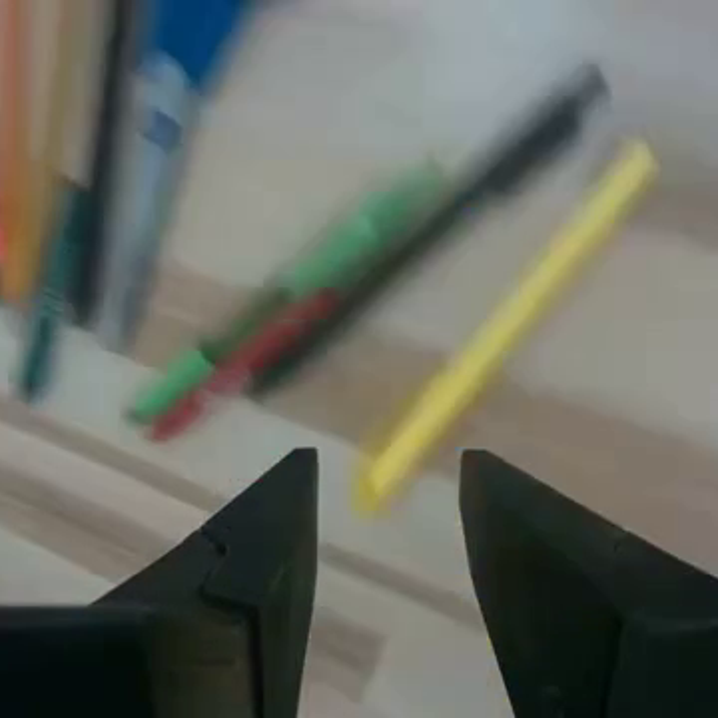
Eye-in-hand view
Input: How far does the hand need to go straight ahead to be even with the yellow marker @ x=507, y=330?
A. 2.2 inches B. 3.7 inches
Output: B. 3.7 inches
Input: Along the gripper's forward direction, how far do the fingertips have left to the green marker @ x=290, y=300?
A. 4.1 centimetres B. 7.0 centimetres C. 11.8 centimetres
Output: C. 11.8 centimetres
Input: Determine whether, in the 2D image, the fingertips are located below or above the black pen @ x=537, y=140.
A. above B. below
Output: B. below
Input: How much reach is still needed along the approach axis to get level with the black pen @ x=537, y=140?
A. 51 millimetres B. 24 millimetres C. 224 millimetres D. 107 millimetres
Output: D. 107 millimetres
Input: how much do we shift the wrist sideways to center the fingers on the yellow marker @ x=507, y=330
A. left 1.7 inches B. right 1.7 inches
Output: B. right 1.7 inches
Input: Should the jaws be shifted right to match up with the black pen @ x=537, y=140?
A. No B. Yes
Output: B. Yes
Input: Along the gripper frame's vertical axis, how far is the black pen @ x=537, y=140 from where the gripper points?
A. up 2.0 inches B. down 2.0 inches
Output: A. up 2.0 inches
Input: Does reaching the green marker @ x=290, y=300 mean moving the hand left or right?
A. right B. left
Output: B. left
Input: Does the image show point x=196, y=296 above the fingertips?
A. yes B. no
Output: A. yes
